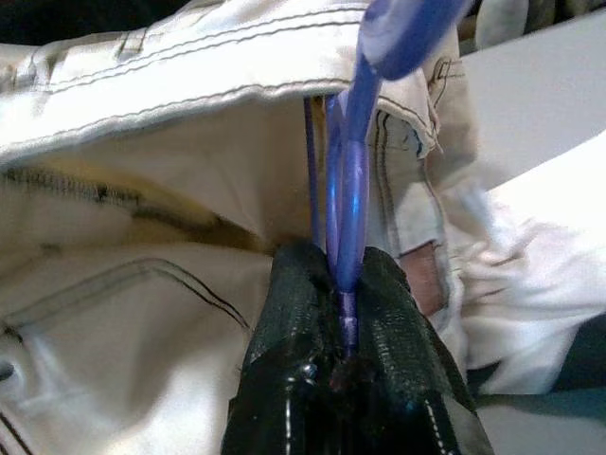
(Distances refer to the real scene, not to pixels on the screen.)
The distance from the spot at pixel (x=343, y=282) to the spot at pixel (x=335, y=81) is 43mm.
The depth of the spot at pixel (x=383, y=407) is 57mm.
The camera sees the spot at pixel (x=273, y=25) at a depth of 93mm.
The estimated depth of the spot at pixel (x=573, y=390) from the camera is 173mm.
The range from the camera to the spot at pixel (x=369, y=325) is 65mm.
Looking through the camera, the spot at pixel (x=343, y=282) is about 74mm away.
